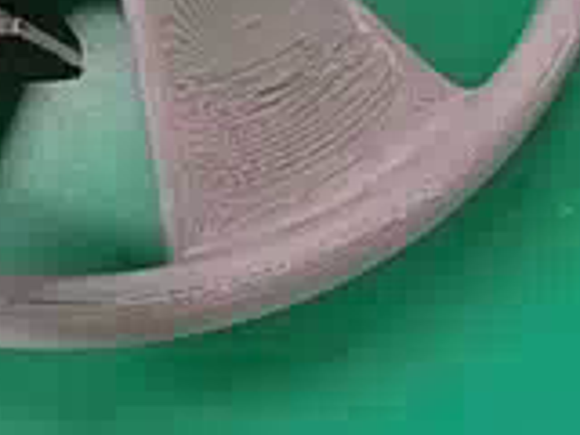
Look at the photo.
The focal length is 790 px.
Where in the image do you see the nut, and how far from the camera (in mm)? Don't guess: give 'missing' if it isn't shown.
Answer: missing
For this image, is the spot at pixel column 12, row 179 less than 600 mm away from the camera?
Answer: Yes
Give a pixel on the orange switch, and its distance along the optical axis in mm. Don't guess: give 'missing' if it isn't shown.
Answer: missing
At which pixel can you see the wheel, and how far away, in mm? Don't guess: give 'missing' if it isn't shown.
Answer: column 288, row 74, 213 mm
